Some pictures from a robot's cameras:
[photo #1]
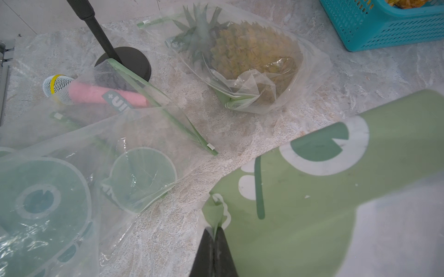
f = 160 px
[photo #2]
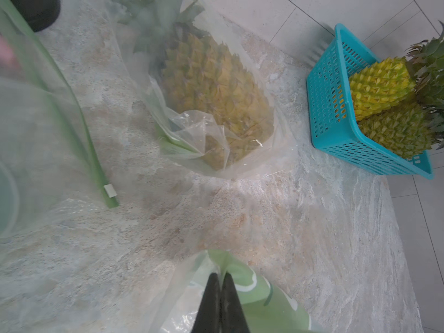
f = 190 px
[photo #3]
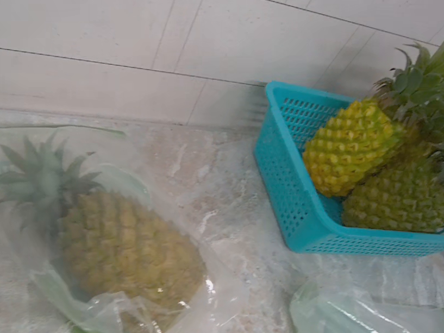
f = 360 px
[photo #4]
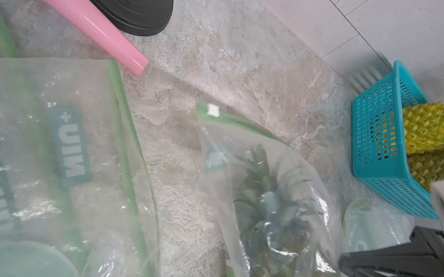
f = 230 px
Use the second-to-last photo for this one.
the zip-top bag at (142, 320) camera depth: 11 inches
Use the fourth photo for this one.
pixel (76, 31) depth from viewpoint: 9 inches
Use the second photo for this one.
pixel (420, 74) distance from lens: 14 inches
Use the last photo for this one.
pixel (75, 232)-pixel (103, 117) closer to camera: pixel (75, 232)
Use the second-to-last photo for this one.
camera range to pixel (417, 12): 25 inches
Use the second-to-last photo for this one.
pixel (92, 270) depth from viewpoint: 11 inches
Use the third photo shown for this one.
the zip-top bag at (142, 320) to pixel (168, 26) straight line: 15 inches
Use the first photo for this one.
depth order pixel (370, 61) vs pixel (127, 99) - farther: pixel (370, 61)
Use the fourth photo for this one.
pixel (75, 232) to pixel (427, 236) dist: 14 inches
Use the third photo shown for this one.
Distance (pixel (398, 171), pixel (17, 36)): 21 inches
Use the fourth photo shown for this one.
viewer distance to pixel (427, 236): 10 inches
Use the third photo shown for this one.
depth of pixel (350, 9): 24 inches
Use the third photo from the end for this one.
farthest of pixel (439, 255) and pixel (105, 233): pixel (439, 255)
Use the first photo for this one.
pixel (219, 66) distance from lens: 10 inches
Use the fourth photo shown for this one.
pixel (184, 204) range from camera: 10 inches
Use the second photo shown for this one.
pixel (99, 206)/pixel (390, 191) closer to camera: pixel (99, 206)
